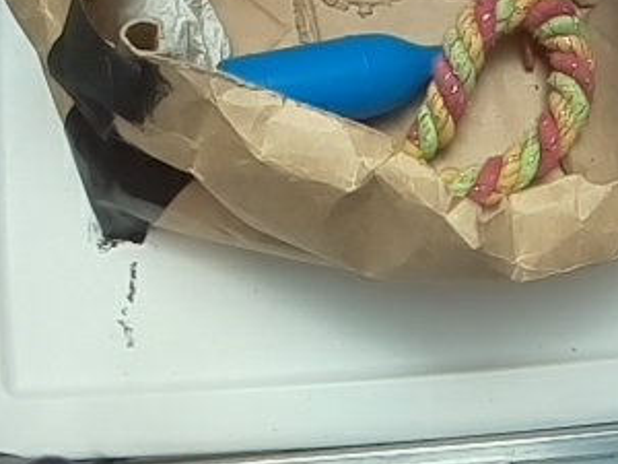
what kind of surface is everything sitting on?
a smooth white surface
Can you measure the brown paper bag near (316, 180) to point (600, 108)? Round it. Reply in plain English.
Taking depth into account, the brown paper bag near (316, 180) and point (600, 108) are 16 centimetres apart.
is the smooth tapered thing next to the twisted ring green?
no, the smooth tapered thing is blue.
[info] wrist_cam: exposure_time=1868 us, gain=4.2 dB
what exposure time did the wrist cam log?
the logged exposure time was 1868 us.
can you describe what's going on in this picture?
a crumpled brown paper bag with a black patch on its side sits on a white surface with some dark marks on it. in the bag there's a smooth blue tapered object, a twisted multicolored ring and some crinkled silvery material.
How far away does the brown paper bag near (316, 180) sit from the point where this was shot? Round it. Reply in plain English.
Along the camera's viewing axis, the brown paper bag near (316, 180) is 19 centimetres out.
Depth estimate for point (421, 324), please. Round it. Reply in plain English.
From the lens, point (421, 324) is about 28 centimetres away.
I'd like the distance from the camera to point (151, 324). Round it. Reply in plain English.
In this image, the depth of point (151, 324) is roughly 29 centimetres.
